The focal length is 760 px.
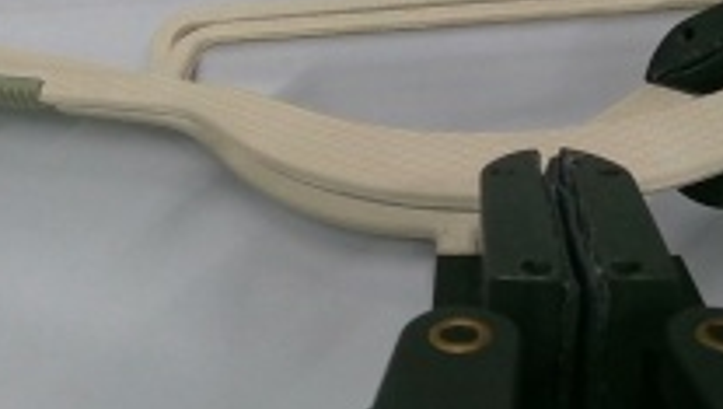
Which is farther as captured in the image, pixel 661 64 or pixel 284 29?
pixel 284 29

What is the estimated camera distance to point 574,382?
0.079m

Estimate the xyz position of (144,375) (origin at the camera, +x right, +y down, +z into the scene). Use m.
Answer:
(-0.047, 0.038, 0.181)

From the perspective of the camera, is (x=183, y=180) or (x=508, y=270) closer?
(x=508, y=270)

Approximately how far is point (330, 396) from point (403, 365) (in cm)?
10.6

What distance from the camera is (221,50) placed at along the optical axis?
0.214m

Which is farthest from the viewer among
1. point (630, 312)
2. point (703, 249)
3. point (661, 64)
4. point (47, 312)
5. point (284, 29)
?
point (284, 29)

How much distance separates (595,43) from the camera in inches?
7.62

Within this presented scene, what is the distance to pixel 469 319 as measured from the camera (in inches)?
2.88

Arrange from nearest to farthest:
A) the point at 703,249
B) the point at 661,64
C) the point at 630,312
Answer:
the point at 630,312, the point at 661,64, the point at 703,249

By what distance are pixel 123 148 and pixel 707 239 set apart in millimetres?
148

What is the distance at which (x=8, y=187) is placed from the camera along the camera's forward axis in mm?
208

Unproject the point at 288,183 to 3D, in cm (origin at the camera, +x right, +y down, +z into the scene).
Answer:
(-1.6, -0.5, 18.2)

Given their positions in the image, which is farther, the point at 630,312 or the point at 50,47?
the point at 50,47

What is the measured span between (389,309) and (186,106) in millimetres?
67

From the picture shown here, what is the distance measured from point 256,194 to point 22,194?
0.200ft

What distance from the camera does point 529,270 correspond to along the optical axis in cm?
7.8

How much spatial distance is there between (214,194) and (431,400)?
5.52 inches

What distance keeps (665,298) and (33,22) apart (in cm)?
20.8

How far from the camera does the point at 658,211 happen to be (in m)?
0.172

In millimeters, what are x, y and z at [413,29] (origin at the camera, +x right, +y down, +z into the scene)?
(15, -48, 205)

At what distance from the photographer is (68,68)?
0.211m

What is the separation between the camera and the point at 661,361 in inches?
2.73
